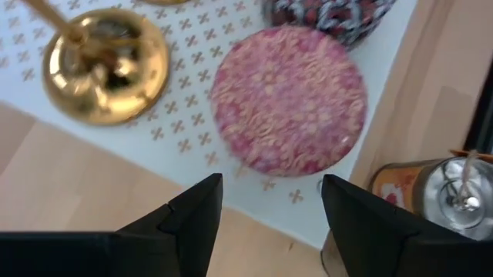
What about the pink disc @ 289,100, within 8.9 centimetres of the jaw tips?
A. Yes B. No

A. Yes

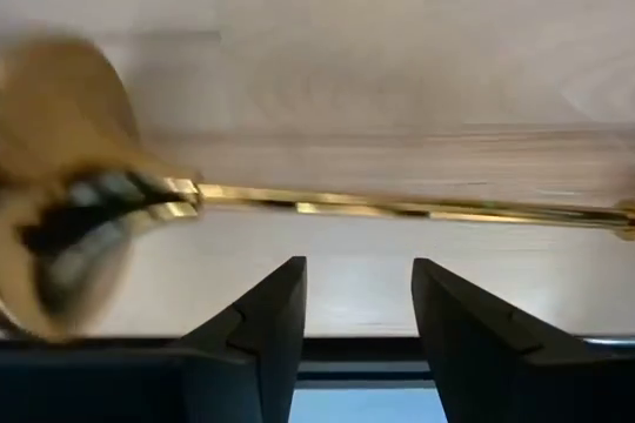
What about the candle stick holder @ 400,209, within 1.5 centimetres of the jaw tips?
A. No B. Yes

A. No

